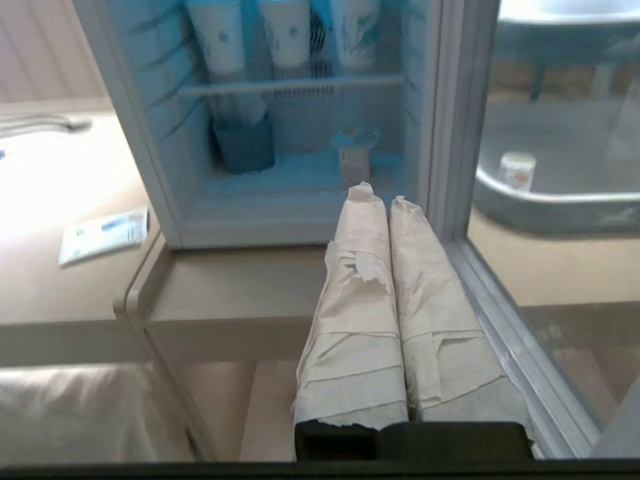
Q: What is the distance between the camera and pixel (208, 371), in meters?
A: 0.749
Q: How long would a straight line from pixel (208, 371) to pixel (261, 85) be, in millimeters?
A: 475
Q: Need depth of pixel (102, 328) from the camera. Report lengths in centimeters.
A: 55.7
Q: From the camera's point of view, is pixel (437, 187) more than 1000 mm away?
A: no
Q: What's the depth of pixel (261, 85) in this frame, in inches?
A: 21.7
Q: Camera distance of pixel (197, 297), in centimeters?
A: 56.5
